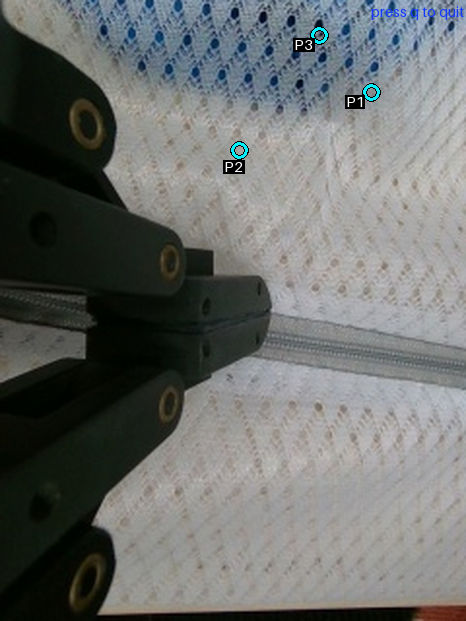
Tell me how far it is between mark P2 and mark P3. 0.035m
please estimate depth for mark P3 0.103m
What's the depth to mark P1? 0.111m
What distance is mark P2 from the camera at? 0.112m
